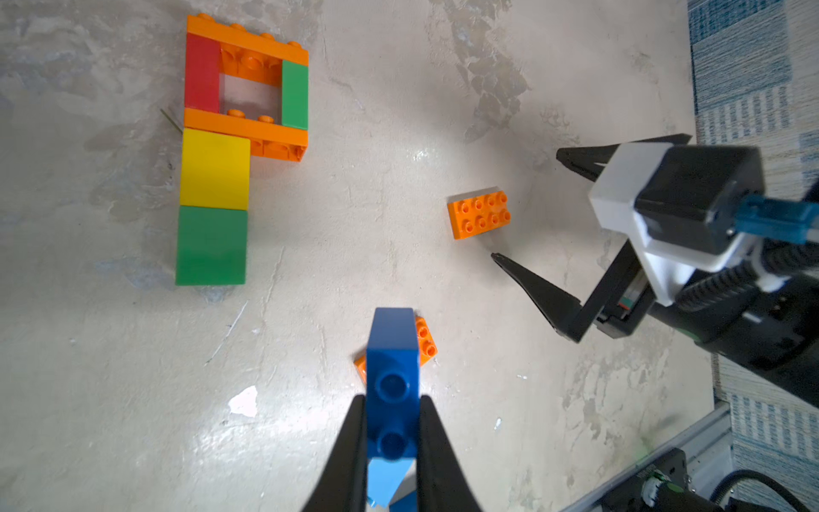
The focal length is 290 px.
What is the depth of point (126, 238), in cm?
15.9
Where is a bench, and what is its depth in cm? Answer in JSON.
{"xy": [133, 398], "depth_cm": 15.7}
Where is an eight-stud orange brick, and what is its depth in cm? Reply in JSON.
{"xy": [478, 215], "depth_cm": 26.2}
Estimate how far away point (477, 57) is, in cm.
28.5
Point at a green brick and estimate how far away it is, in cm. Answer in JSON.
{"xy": [211, 245], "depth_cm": 15.1}
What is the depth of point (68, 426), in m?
0.146
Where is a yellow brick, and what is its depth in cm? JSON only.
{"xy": [215, 169], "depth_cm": 15.4}
